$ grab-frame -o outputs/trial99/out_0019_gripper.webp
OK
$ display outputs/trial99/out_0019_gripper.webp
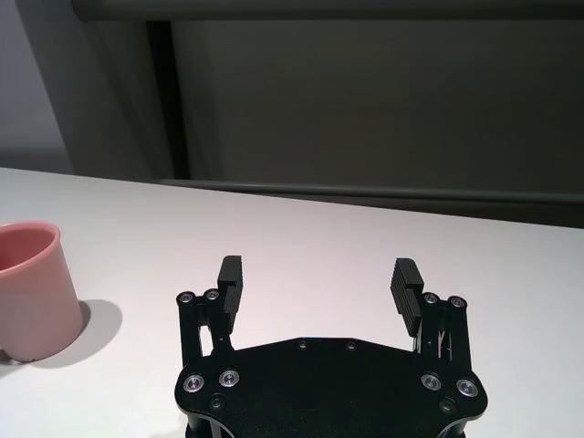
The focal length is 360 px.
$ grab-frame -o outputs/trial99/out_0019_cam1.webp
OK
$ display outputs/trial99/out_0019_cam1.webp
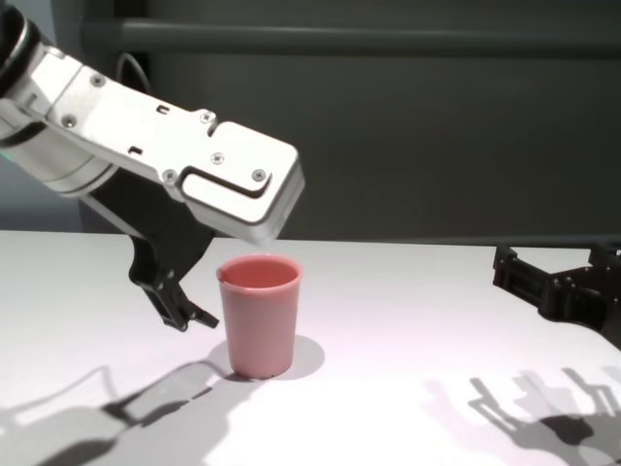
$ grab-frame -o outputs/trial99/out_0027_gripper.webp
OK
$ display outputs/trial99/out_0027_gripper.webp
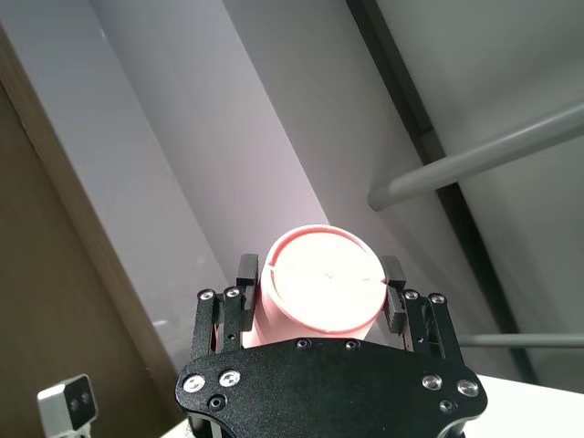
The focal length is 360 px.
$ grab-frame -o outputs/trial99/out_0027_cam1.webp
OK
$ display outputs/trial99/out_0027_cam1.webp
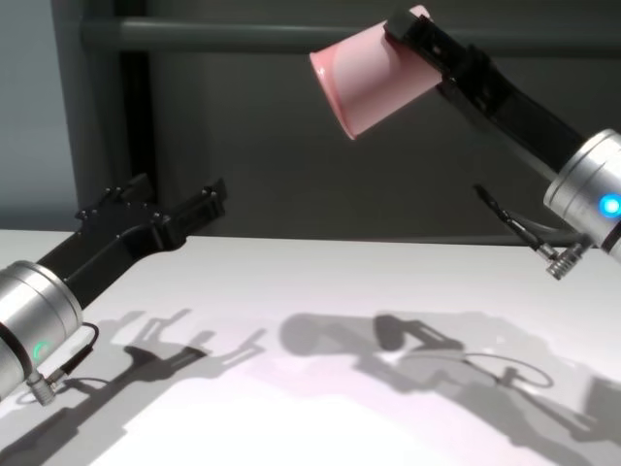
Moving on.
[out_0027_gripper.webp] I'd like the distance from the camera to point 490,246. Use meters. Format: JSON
{"result_m": 0.842}
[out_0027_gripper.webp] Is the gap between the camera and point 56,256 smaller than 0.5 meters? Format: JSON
{"result": false}
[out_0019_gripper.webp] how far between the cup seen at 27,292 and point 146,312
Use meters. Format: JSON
{"result_m": 0.090}
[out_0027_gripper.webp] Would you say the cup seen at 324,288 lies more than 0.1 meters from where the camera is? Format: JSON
{"result": true}
